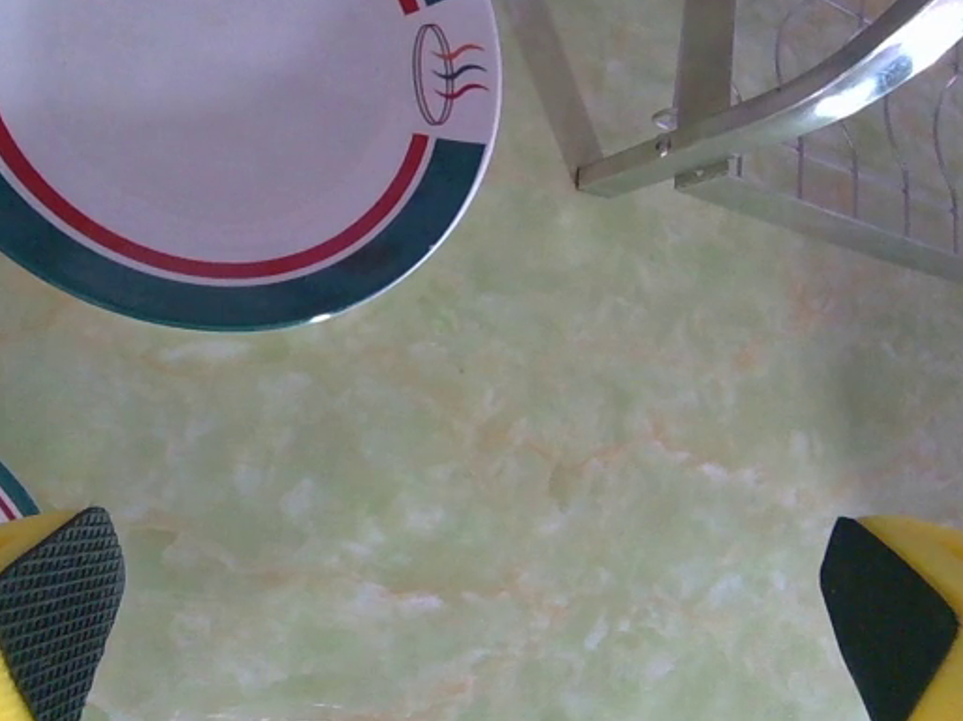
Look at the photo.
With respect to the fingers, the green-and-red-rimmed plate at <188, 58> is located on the left.
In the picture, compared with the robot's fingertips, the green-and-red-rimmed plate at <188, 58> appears higher.
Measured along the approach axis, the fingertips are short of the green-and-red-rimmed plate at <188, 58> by 0.190 meters.
